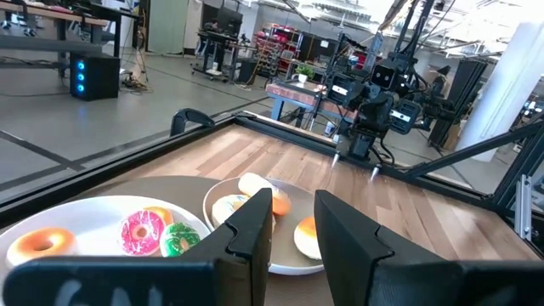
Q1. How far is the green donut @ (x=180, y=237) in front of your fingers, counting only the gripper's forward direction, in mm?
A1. approximately 134mm

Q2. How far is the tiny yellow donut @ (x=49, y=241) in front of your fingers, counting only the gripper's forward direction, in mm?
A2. approximately 115mm

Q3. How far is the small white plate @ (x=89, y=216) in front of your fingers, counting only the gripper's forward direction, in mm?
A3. approximately 169mm

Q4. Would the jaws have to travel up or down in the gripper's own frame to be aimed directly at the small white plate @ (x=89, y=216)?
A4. down

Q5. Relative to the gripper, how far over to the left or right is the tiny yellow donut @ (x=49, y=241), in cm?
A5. left 22.1cm

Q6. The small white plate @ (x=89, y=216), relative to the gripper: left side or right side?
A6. left

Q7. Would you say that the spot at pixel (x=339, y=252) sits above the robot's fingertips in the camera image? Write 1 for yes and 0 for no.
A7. 0

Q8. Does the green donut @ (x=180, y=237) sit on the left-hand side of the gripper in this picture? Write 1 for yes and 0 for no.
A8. 1

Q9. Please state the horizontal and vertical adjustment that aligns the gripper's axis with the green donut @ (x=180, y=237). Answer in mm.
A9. left 104mm, down 115mm

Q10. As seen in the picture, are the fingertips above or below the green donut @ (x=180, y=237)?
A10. above

